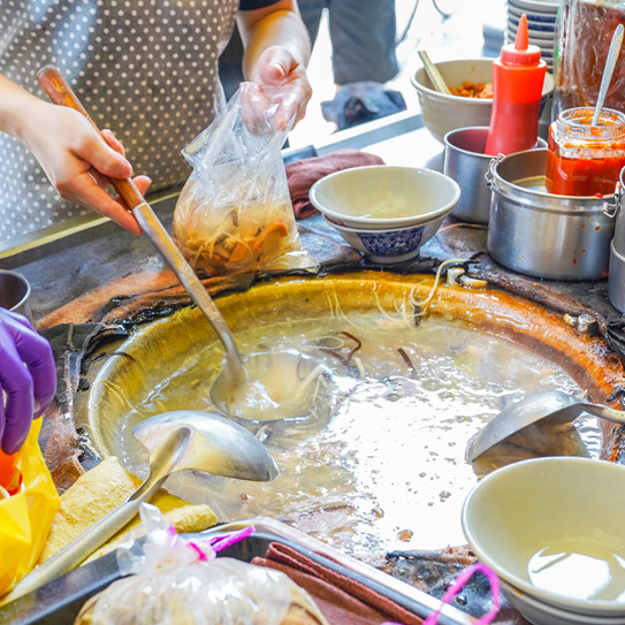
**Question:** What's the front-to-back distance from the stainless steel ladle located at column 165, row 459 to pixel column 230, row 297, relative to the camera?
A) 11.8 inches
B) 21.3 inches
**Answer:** A)

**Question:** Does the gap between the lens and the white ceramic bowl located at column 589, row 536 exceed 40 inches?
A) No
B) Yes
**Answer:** A)

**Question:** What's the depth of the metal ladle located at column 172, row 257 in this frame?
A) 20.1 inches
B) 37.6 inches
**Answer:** B)

